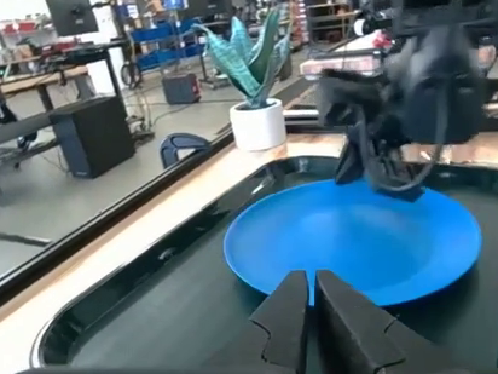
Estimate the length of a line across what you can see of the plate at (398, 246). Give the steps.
Physical span ≈ 23.8 cm
Opposite edges: (224, 240), (480, 245)
Span in pixels = √((480 - 224)² + (245 - 240)²) = 256 px
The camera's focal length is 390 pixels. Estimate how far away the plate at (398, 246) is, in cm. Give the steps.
Depth = focal length × physical span / span in pixels = 390 × 23.8 / 256 = 36.3 cm
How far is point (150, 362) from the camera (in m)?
0.297
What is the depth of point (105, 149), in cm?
348.6
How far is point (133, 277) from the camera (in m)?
0.382
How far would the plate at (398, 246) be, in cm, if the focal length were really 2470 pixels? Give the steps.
Depth = focal length × physical span / span in pixels = 2470 × 23.8 / 256 = 229.6 cm
